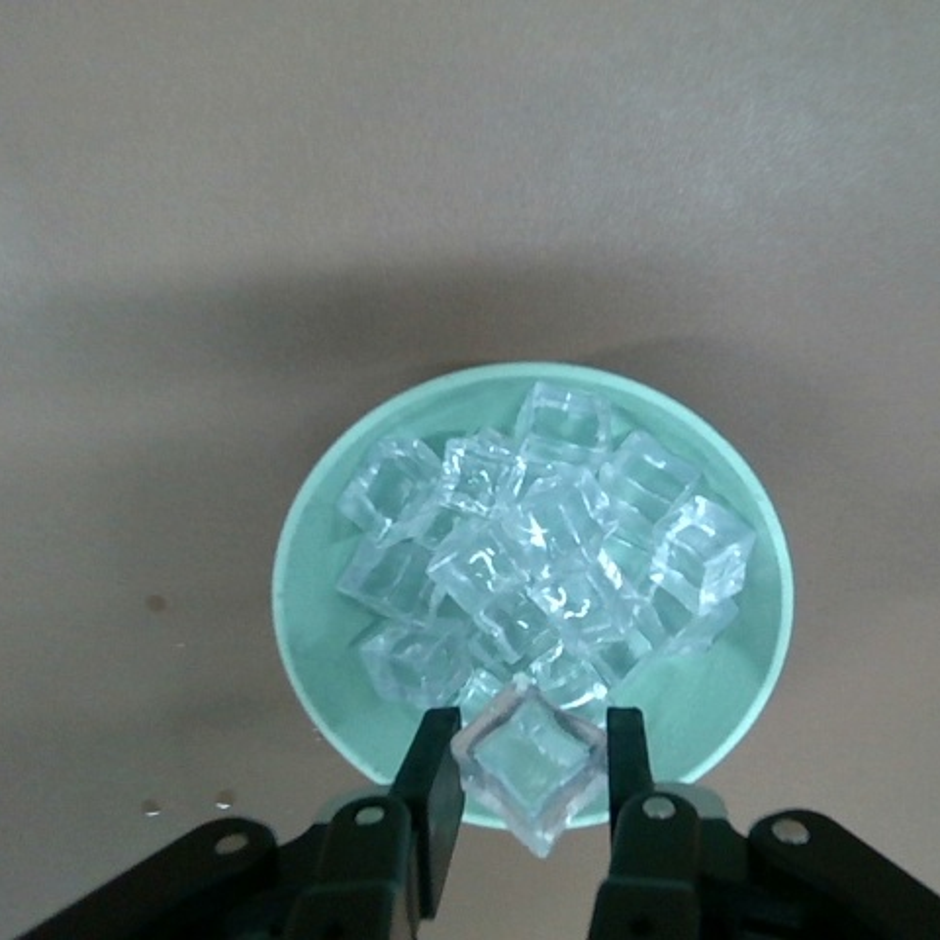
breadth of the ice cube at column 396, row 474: 1.9 cm.
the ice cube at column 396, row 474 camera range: 20.1 cm.
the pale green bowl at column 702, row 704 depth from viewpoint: 21.1 cm.
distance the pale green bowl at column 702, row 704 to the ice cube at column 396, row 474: 10.5 cm.
